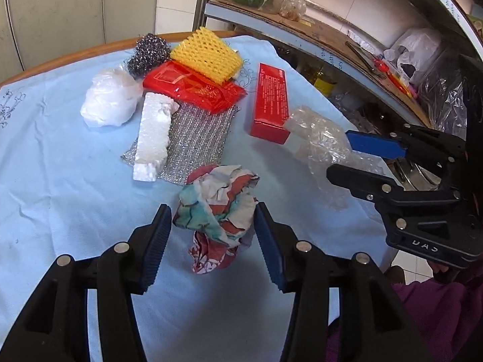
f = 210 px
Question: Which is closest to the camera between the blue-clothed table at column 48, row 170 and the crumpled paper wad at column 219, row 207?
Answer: The crumpled paper wad

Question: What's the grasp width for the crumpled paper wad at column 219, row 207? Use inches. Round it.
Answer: 2 inches

